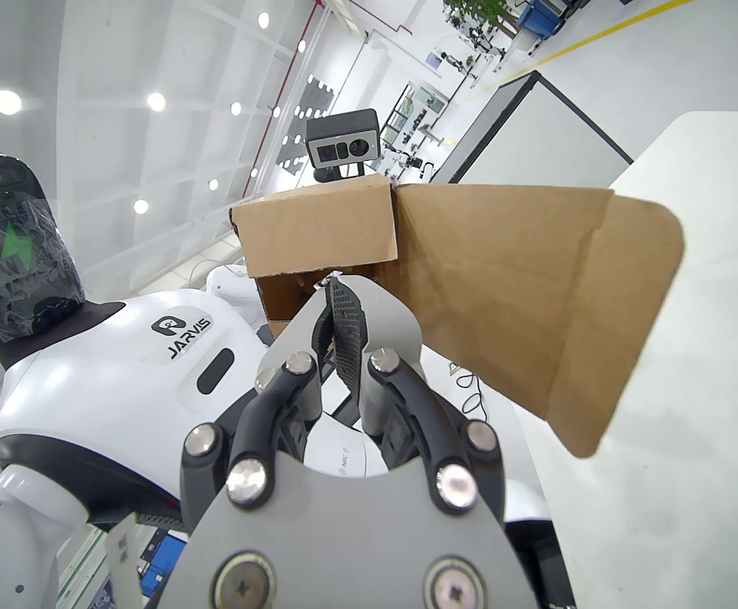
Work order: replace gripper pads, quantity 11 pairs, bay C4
Which of point <127, 500> and point <392, 244> is at the front, depth-wise? Point <392, 244>
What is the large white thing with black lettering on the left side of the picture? A robot's body
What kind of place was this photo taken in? A large indoor lab or workshop
Depth check: which is nearer the camera, point <234, 72> or the carton at pixel <496, 275>? The carton at pixel <496, 275>
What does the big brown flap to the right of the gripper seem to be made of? It seems to be made of cardboard.
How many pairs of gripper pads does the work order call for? 11 pairs
